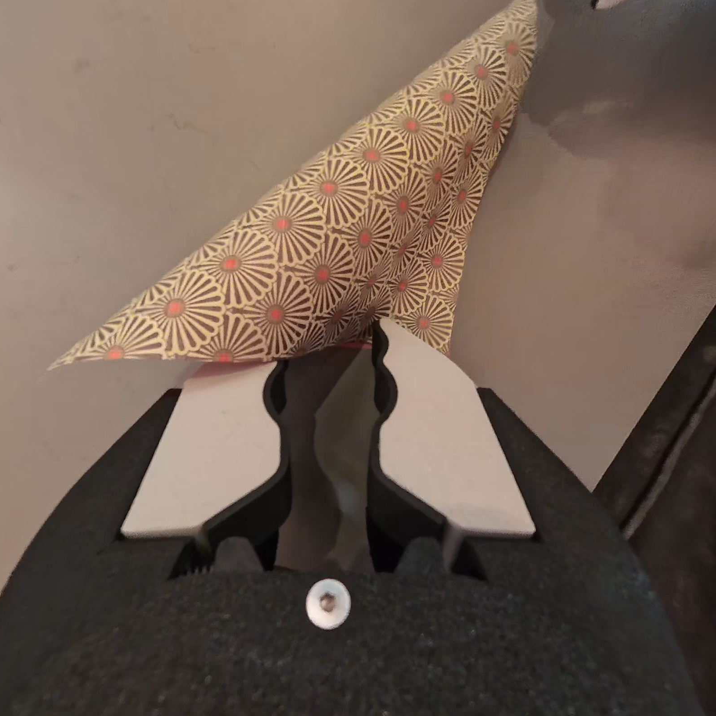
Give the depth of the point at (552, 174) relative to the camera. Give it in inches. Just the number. 6.1
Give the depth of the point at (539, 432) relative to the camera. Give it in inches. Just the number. 5.8
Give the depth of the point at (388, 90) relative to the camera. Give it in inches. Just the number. 6.1
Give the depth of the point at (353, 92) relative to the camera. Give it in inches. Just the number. 6.1
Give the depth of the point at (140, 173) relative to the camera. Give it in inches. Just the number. 5.8
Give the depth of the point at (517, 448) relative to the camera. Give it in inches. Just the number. 3.1
